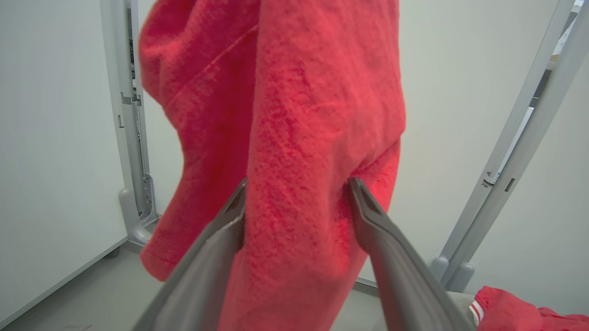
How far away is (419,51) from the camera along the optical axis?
1.535 ft

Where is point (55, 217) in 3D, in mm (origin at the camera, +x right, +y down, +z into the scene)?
(-551, 121, 498)

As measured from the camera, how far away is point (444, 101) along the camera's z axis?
0.496 meters

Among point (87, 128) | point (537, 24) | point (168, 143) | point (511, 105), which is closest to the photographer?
point (537, 24)

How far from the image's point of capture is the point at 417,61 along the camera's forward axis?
0.477 meters

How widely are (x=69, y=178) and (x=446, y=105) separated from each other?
2.900ft

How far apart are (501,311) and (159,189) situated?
35.91 inches

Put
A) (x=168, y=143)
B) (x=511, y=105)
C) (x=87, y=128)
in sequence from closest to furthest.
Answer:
(x=511, y=105) < (x=87, y=128) < (x=168, y=143)

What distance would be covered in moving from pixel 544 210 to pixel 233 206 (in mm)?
760

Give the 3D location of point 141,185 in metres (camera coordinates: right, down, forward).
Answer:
(-0.532, 0.070, 0.782)

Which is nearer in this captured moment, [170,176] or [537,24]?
[537,24]

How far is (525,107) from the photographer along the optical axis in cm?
46.4

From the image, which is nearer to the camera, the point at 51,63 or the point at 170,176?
the point at 51,63

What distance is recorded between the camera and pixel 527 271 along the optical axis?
56.7 cm

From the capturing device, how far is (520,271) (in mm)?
573

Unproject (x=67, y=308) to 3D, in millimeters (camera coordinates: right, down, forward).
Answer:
(-595, 378, 557)

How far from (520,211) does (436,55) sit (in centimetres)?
43.0

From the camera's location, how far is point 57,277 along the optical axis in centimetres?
52.4

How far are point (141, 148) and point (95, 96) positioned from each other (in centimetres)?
24.3

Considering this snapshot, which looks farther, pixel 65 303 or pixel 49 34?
pixel 65 303

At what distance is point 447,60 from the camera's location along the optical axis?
46.2 cm

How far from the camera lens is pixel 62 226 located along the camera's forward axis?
0.517 m

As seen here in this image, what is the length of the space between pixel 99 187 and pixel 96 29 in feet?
1.270
